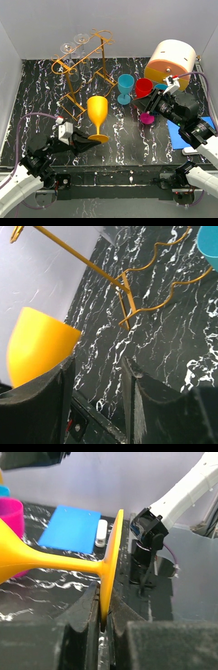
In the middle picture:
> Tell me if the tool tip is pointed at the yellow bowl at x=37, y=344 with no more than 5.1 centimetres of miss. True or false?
False.
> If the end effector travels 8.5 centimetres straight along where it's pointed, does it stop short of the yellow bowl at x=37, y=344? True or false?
False.
